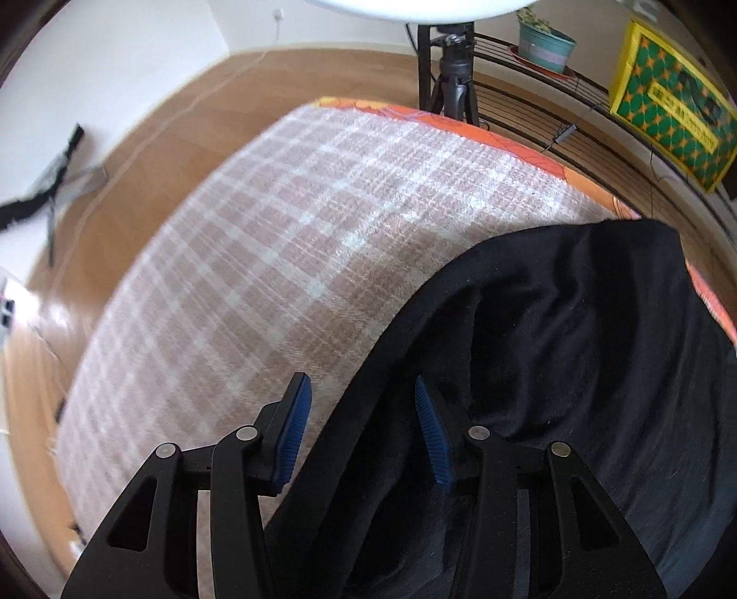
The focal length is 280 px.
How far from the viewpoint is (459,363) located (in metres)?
0.116

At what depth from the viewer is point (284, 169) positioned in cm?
21.0

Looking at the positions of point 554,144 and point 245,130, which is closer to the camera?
point 554,144

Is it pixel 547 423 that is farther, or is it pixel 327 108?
pixel 327 108

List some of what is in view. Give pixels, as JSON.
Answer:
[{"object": "yellow box", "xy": [672, 102]}]

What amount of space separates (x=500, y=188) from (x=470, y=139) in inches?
2.44

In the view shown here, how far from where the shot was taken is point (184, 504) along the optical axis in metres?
0.050

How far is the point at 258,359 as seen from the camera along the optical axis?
0.150m

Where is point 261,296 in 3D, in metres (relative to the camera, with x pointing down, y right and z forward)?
(-0.007, -0.062, 0.165)

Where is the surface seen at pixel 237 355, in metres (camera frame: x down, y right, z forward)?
(0.029, -0.074, 0.153)

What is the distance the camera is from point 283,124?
246 millimetres

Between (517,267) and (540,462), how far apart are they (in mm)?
104

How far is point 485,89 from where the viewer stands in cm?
64.1

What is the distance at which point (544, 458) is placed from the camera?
6.1 centimetres

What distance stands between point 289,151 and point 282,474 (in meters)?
0.247

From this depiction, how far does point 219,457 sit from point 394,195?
0.573 ft

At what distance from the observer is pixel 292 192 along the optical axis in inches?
7.74

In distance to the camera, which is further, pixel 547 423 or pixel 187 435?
pixel 187 435
